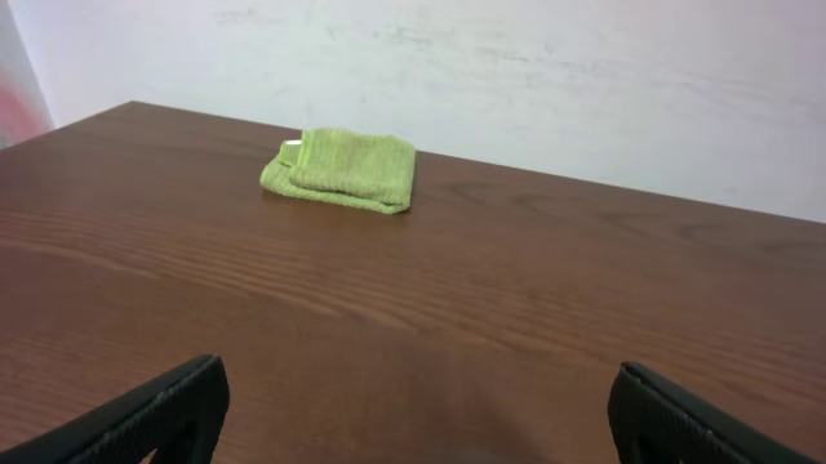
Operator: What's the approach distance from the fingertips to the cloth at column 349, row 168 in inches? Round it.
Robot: Close to 16 inches.
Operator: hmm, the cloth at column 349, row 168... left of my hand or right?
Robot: Easy: left.
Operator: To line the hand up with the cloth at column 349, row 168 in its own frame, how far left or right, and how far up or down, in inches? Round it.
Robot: Go 3 inches to the left and 3 inches down.
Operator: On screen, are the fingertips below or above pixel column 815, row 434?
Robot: In the picture, the fingertips are above pixel column 815, row 434.
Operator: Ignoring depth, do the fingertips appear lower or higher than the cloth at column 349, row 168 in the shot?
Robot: In the shot, the fingertips appear lower than the cloth at column 349, row 168.
